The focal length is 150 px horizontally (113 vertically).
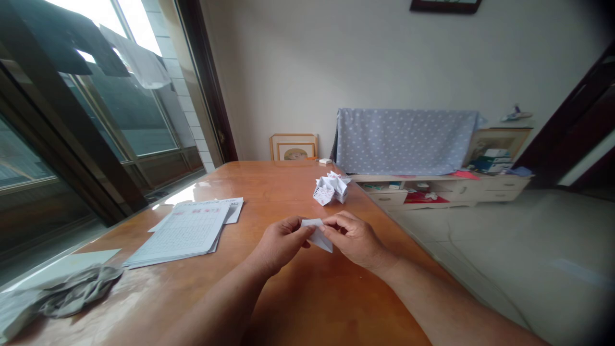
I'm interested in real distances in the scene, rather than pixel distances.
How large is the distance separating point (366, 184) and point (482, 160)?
1.496 metres

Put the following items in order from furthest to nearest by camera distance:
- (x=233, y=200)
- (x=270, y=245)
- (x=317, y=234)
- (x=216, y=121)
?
(x=216, y=121) > (x=233, y=200) > (x=317, y=234) > (x=270, y=245)

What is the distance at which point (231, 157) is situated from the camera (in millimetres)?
1448

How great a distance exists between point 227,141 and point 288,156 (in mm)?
588

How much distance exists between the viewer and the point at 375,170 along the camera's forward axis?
1621 mm

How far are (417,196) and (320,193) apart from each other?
1.941 m

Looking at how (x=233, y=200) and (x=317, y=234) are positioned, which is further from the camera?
(x=233, y=200)

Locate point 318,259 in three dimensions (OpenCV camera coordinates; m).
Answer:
(0.021, 0.234, 0.330)

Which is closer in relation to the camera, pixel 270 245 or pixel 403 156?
pixel 270 245

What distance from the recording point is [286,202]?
570mm

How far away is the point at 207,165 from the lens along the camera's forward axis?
4.917ft

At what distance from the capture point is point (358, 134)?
1396 mm

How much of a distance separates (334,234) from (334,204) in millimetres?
318

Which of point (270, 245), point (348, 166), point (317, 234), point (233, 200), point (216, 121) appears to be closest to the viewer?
point (270, 245)

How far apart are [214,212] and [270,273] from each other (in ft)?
1.162

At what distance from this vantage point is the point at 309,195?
619 millimetres

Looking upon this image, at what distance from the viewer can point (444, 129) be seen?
1.469 m

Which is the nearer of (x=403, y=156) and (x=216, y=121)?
(x=216, y=121)

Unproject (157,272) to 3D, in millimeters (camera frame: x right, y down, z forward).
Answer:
(-299, 249, 304)

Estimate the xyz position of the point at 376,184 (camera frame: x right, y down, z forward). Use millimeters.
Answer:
(750, 102, 1712)

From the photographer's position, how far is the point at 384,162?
5.190ft

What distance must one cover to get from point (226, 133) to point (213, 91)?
378mm

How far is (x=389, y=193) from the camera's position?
1.584m
